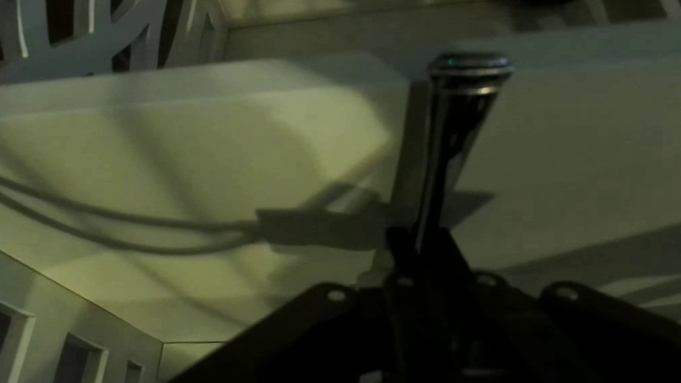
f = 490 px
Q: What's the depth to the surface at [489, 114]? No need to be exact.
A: 12 cm
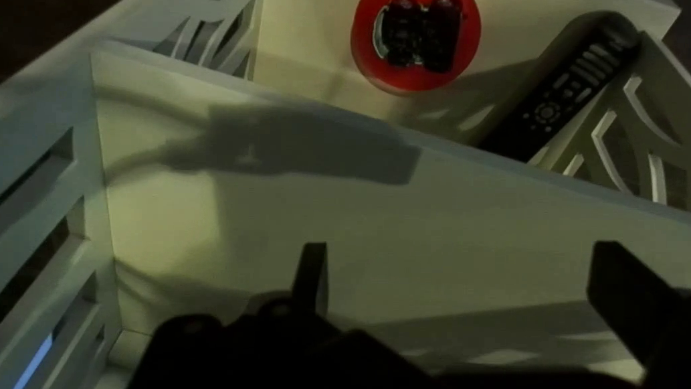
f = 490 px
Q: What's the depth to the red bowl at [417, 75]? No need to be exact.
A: 49 cm
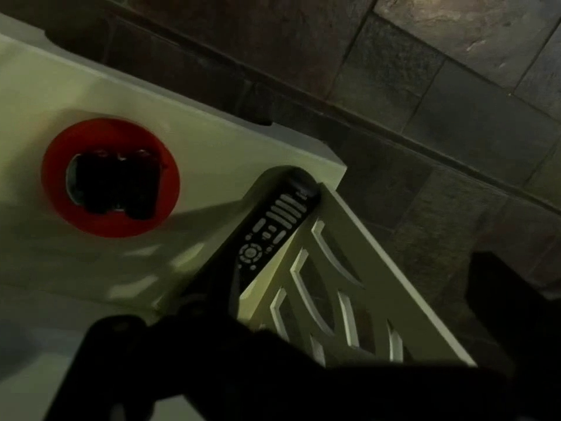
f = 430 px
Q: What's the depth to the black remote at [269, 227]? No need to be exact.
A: 48 cm
